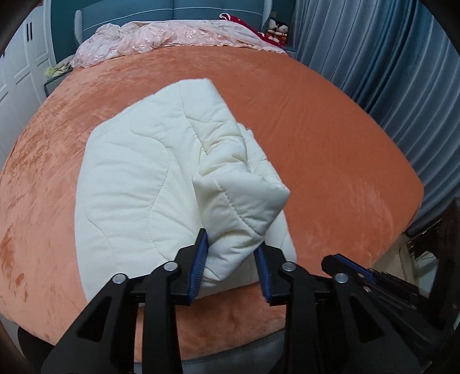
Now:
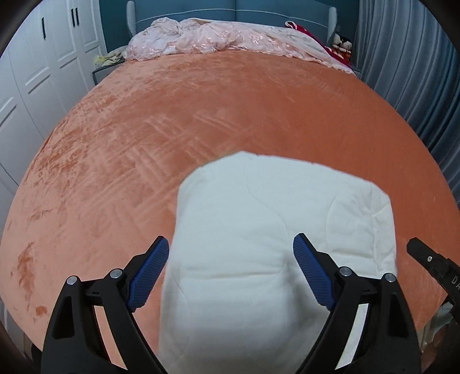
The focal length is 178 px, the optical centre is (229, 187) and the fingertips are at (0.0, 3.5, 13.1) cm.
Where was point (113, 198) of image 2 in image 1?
[71, 169]
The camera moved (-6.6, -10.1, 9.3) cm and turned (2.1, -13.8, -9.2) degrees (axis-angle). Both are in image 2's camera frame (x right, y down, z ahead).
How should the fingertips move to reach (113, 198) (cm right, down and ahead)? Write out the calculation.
Same point in image 1: (71, 169)
Lens distortion: too large to triangulate
Estimated depth ~ 26.5 cm
Right of the camera ~ -20.6 cm
Down from the camera ~ 2.0 cm
From the fingertips = (right, down, depth) - fingertips = (-20.6, 2.0, 26.5) - (0.0, 3.5, 13.1) = (-20.6, -1.5, 13.4) cm
Is that point where the fingertips would close? no
